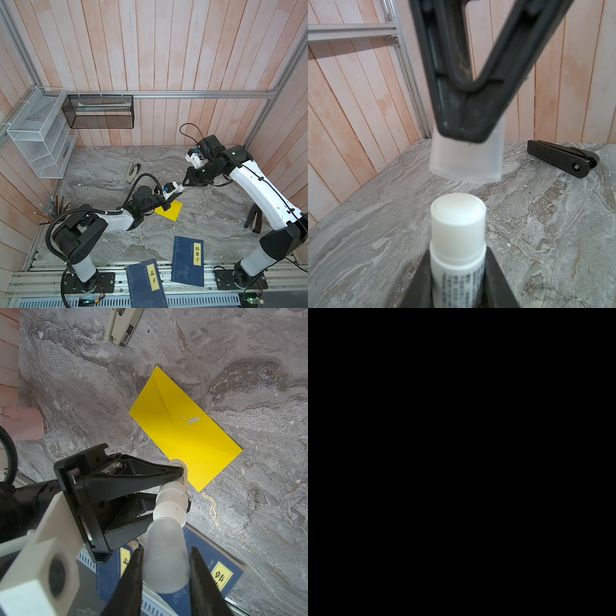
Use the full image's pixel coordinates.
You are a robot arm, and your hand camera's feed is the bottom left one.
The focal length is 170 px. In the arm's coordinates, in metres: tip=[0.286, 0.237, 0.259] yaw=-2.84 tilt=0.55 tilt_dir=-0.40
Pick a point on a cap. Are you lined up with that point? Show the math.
Cap: pixel (164, 542)
Going straight down, the gripper lands at: (162, 557)
Gap right in the picture ≈ 0.004 m
Gap up in the picture ≈ 0.012 m
Picture right, in the arm's axes = (cos(yaw), sin(yaw)) = (cos(-2.84), sin(-2.84)) = (-0.955, -0.297)
Picture up, in the arm's axes = (-sin(yaw), cos(yaw)) = (0.297, -0.955)
Move = gap right × picture right + gap up × picture up = 0.004 × (-0.955, -0.297) + 0.012 × (0.297, -0.955) = (0.000, -0.013) m
Goal = tip + move = (0.286, 0.237) + (0.000, -0.013) = (0.286, 0.224) m
Distance to move = √(0.000² + (-0.013)²) = 0.013 m
Lined up (within 0.02 m)? 0.013 < 0.02, so yes
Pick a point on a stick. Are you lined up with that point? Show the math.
Stick: pixel (174, 494)
Going straight down, the gripper lands at: (162, 557)
Gap right in the picture ≈ -0.007 m (measured parallel to the ground, though from here the point appears right of the landing spot)
Gap up in the picture ≈ 0.021 m
Picture right, in the arm's axes = (cos(yaw), sin(yaw)) = (cos(-2.84), sin(-2.84)) = (-0.955, -0.297)
Picture up, in the arm's axes = (-sin(yaw), cos(yaw)) = (0.297, -0.955)
Move = gap right × picture right + gap up × picture up = -0.007 × (-0.955, -0.297) + 0.021 × (0.297, -0.955) = (0.013, -0.018) m
Goal = tip + move = (0.286, 0.237) + (0.013, -0.018) = (0.299, 0.219) m
Distance to move = √(0.013² + (-0.018)²) = 0.022 m
Lined up (within 0.02 m)? 0.022 ≥ 0.02, so no
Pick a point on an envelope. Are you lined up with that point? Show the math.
Envelope: pixel (186, 428)
Going straight down, the gripper lands at: (162, 557)
Gap right in the picture ≈ -0.063 m (measured parallel to the ground, though from here the point appears right of the landing spot)
Gap up in the picture ≈ 0.076 m
Picture right, in the arm's axes = (cos(yaw), sin(yaw)) = (cos(-2.84), sin(-2.84)) = (-0.955, -0.297)
Picture up, in the arm's axes = (-sin(yaw), cos(yaw)) = (0.297, -0.955)
Move = gap right × picture right + gap up × picture up = -0.063 × (-0.955, -0.297) + 0.076 × (0.297, -0.955) = (0.083, -0.054) m
Goal = tip + move = (0.286, 0.237) + (0.083, -0.054) = (0.369, 0.183) m
Distance to move = √(0.083² + (-0.054)²) = 0.099 m
Lined up (within 0.02 m)? 0.099 ≥ 0.02, so no
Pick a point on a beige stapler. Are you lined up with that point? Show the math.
Beige stapler: pixel (122, 326)
Going straight down, the gripper lands at: (162, 557)
Gap right in the picture ≈ -0.184 m
Gap up in the picture ≈ 0.260 m
Picture right, in the arm's axes = (cos(yaw), sin(yaw)) = (cos(-2.84), sin(-2.84)) = (-0.955, -0.297)
Picture up, in the arm's axes = (-sin(yaw), cos(yaw)) = (0.297, -0.955)
Move = gap right × picture right + gap up × picture up = -0.184 × (-0.955, -0.297) + 0.260 × (0.297, -0.955) = (0.253, -0.194) m
Goal = tip + move = (0.286, 0.237) + (0.253, -0.194) = (0.539, 0.043) m
Distance to move = √(0.253² + (-0.194)²) = 0.319 m
Lined up (within 0.02 m)? 0.319 ≥ 0.02, so no
